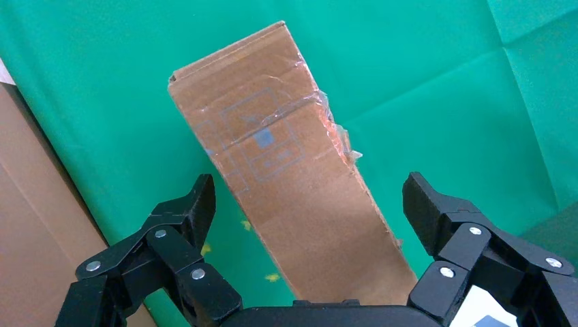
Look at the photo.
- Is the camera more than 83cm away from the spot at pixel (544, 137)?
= nope
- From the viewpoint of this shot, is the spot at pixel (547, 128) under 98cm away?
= yep
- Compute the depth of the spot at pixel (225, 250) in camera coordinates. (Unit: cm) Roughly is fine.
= 38
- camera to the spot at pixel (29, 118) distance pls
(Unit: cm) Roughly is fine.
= 32
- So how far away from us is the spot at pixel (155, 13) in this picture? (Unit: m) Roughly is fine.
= 0.33
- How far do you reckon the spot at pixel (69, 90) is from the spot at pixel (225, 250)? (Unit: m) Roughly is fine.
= 0.25
